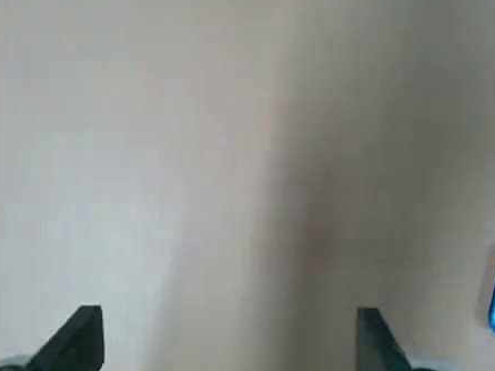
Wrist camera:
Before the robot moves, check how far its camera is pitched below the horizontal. 84°
